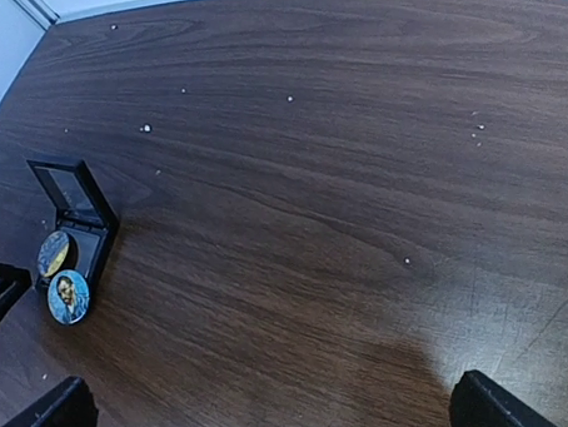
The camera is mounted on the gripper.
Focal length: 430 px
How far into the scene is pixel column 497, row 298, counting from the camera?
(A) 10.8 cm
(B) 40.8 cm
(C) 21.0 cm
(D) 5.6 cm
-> C
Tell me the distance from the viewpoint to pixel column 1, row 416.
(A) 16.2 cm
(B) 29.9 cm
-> B
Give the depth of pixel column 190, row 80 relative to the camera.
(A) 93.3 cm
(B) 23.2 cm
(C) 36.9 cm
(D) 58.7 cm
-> C
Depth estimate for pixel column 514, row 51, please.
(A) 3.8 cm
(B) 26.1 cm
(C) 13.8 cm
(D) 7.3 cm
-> B
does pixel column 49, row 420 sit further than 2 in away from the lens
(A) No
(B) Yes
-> B
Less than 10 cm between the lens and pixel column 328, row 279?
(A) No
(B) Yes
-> A
